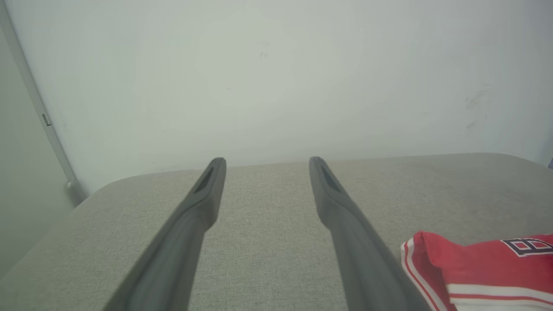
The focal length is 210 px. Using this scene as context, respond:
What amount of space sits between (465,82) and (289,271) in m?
0.837

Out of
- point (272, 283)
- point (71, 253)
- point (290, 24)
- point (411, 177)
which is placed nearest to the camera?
point (272, 283)

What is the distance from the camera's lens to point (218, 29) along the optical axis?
56.3 centimetres

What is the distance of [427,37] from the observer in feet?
2.026

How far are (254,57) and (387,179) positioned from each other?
1.522 ft

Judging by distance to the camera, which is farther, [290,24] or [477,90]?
[477,90]

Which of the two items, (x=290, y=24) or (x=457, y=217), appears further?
(x=290, y=24)

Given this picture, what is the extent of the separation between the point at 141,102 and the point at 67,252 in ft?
1.494

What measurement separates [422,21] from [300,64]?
0.377m

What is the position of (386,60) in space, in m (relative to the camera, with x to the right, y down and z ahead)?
(0.331, -0.262, 0.634)

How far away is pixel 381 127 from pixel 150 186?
2.306ft

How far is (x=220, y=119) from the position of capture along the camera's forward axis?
26.12 inches

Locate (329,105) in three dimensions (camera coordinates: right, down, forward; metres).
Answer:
(0.167, -0.133, 0.673)

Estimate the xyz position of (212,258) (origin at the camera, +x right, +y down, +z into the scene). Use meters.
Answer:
(-0.082, 0.142, 0.267)

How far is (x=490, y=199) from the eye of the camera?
359 mm

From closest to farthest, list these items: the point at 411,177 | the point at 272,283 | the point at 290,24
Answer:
the point at 272,283
the point at 411,177
the point at 290,24

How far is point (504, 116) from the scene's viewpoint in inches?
29.77

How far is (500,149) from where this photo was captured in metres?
0.815

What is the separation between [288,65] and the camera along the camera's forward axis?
0.615 metres

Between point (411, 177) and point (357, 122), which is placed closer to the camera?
point (411, 177)

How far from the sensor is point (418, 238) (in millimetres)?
231

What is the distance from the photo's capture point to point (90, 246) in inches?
11.46

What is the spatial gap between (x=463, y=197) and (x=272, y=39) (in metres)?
0.565
